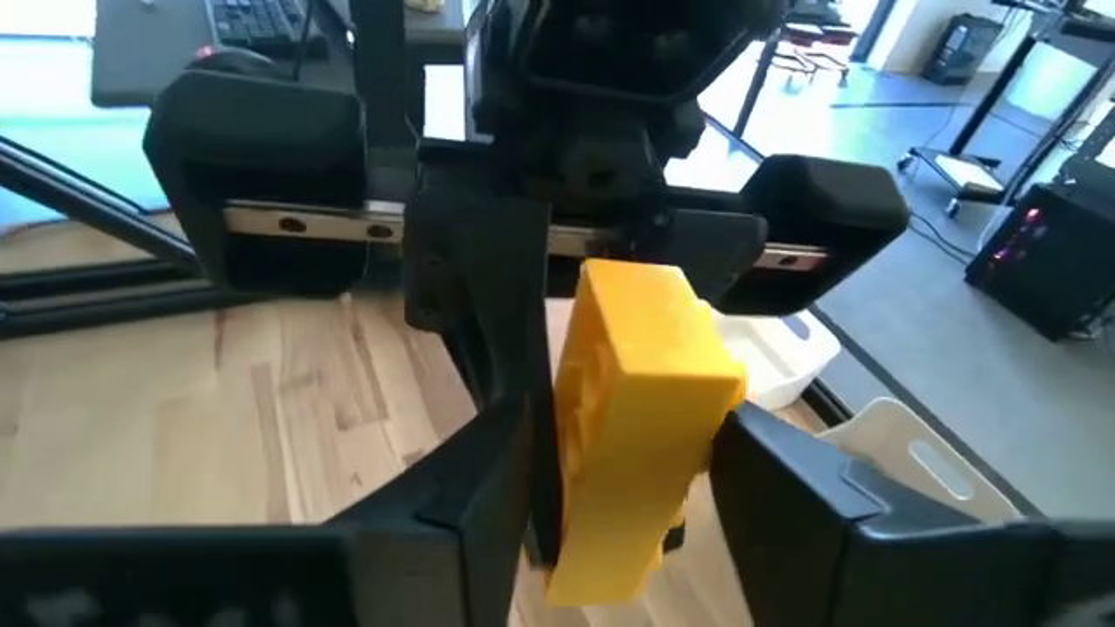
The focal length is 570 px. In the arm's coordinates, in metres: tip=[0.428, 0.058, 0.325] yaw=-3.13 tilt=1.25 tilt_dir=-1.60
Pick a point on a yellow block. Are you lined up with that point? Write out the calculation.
Yellow block: pixel (648, 389)
Going straight down, the gripper lands at: (622, 410)
Error right in the picture ≈ 0.000 m
Error up in the picture ≈ -0.011 m, after correcting for the viewing angle (in raw pixels, the point is above the landing spot)
Picture right, in the arm's axes = (cos(yaw), sin(yaw)) = (cos(-3.13), sin(-3.13)) = (-1.000, -0.012)
Picture up, in the arm's axes = (-sin(yaw), cos(yaw)) = (0.012, -1.000)
Move = error right * picture right + error up * picture up = 0.000 * (-1.000, -0.012) + (-0.011) * (0.012, -1.000) = (0.000, 0.011) m
Target = tip + move = (0.428, 0.058) + (0.000, 0.011) = (0.428, 0.069) m
Distance to move = sqrt(0.000^2 + 0.011^2) = 0.011 m
Lined up (within 0.02 m)? 0.011 < 0.02, so yes
